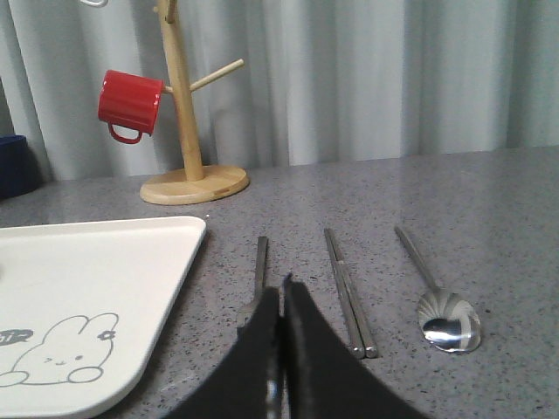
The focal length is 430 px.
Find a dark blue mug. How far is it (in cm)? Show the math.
Location: (20, 175)
Edges: (20, 135), (20, 194)
Span in pixels = 194 - 135 = 59 px
Real span ~ 8.6 cm
Depth = focal length * real span / span in pixels = 430 * 8.6 / 59 = 62.7 cm
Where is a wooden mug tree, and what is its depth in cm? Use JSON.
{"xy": [195, 183], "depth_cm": 58.3}
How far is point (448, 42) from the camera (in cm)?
61.9
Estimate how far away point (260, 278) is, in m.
0.35
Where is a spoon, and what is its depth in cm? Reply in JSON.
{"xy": [449, 320], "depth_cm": 27.4}
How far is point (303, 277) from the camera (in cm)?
35.0
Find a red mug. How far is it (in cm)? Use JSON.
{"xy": [128, 98], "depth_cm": 52.7}
